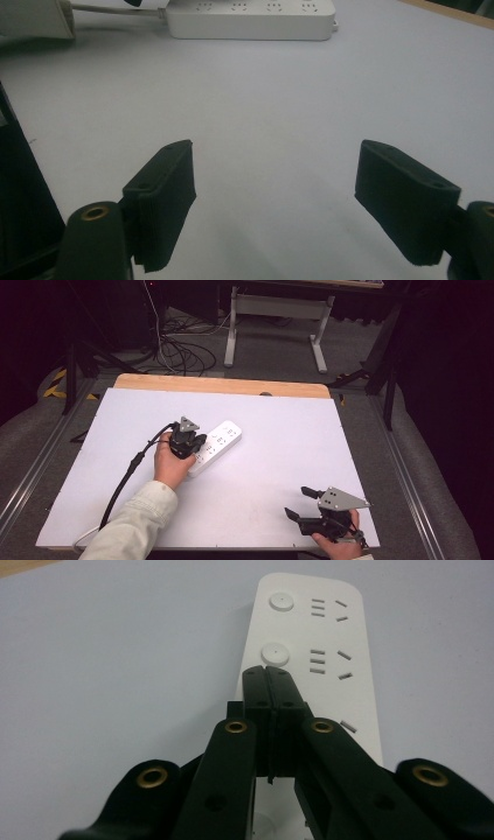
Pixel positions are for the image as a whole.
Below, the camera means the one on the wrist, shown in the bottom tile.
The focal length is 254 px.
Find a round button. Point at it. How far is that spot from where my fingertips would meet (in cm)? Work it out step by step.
Where the fingertips would meet: pixel (258, 689), depth ~ 10.8 cm
Round button: pixel (274, 652), depth ~ 13.5 cm
Ahead = object depth - fingertip depth = 13.5 - 10.8 = 2.7 cm
Right of the fingertips ~ 1.0 cm
Down from the fingertips ~ -2.1 cm
Distance = sqrt(ahead**2 + right**2 + down**2) = sqrt(2.7**2 + 1.0**2 + (-2.1)**2) = 3.6 cm
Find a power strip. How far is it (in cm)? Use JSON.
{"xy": [351, 636], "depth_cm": 14.5}
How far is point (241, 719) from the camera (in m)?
0.079
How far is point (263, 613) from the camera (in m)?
0.153
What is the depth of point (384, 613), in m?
0.203
